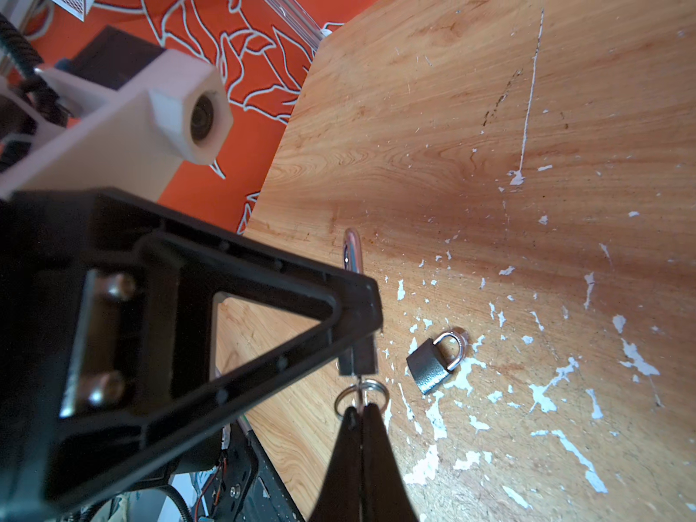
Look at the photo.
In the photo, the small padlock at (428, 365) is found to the right of the gripper.
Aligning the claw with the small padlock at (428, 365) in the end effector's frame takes 5.5 cm right and 9.5 cm down.
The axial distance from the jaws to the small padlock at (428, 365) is 11.1 cm.
